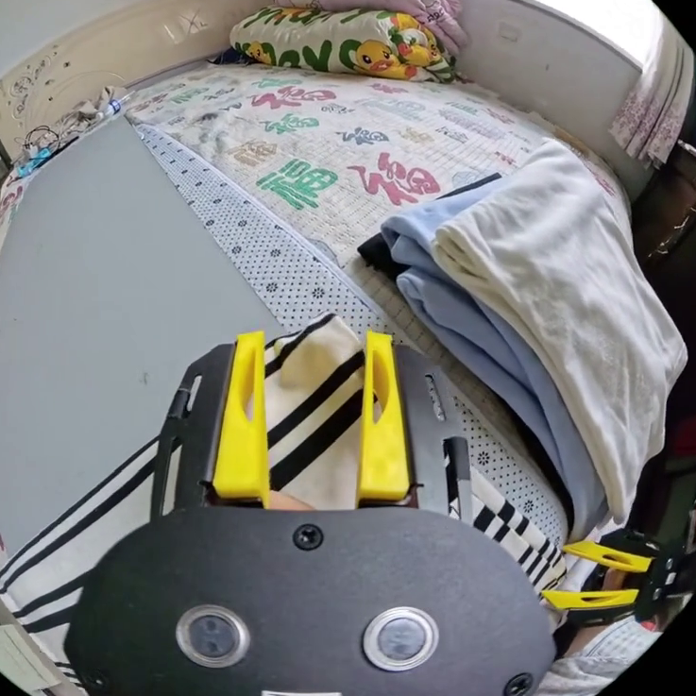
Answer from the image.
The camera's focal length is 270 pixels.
Pixel (174,214) is how far from the camera (centimetres)? Just the number.
29.1
Say which is nearer to the lens: pixel (515,498) or pixel (348,164).
pixel (515,498)
16 centimetres — is pixel (444,174) closer than that to the camera?
no
Who is nearer to the camera, pixel (246,104) or pixel (443,233)?
pixel (443,233)
Say the depth of pixel (265,551). Give it in centimetres. Just the number.
4.4
